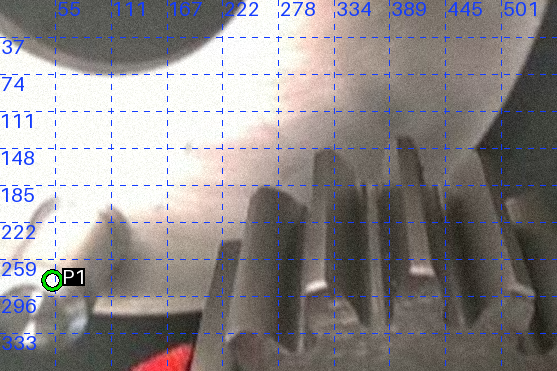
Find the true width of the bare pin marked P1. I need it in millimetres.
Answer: roughly 13 millimeters
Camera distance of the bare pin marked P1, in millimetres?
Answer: roughly 122 millimeters
